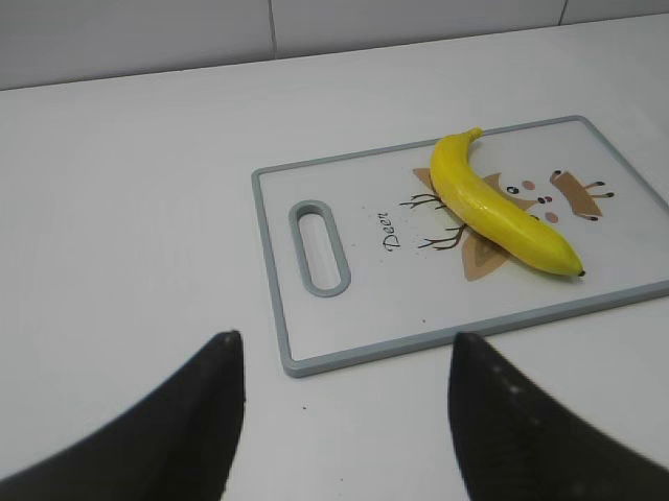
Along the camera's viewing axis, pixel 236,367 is 11 centimeters out.
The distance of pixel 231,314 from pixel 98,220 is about 18 centimeters.
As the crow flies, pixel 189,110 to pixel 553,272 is 43 centimeters.
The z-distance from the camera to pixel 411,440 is 35 centimeters.
